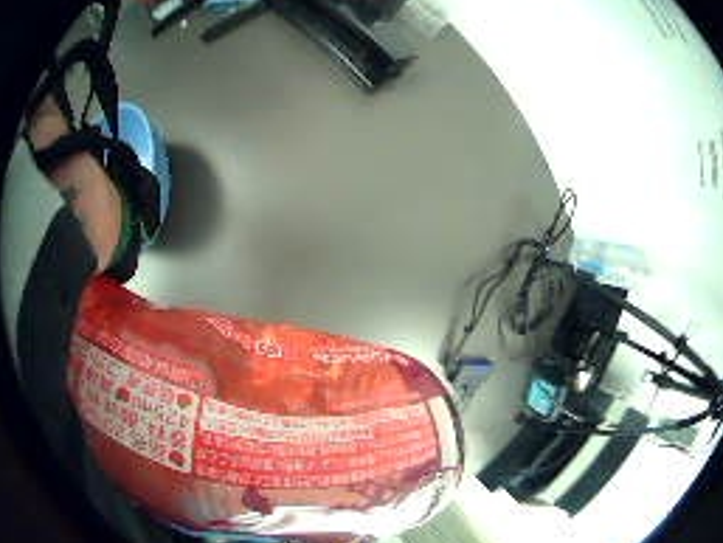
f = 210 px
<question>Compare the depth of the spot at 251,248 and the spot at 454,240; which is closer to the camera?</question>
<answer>The spot at 251,248</answer>
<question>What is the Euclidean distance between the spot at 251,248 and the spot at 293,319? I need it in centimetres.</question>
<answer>8.4 cm</answer>
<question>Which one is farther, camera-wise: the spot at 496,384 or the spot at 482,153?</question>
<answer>The spot at 496,384</answer>
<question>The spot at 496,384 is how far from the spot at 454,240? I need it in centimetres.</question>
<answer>31.3 cm</answer>
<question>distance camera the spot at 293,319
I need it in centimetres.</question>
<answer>22.1 cm</answer>
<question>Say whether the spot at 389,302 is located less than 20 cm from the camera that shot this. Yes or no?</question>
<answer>No</answer>
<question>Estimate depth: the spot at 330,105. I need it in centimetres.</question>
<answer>18.4 cm</answer>
